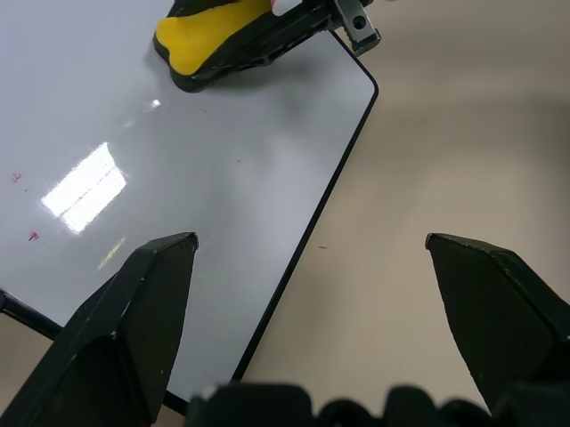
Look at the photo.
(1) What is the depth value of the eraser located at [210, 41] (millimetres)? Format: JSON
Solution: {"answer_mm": 171}
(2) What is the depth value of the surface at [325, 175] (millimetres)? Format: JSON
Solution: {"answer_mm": 227}
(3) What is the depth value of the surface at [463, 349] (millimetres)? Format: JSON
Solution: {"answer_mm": 85}
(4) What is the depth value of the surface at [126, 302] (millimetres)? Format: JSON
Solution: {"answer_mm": 63}
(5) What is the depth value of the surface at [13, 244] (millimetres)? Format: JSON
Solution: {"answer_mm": 125}
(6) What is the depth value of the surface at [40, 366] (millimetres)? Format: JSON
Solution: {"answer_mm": 55}
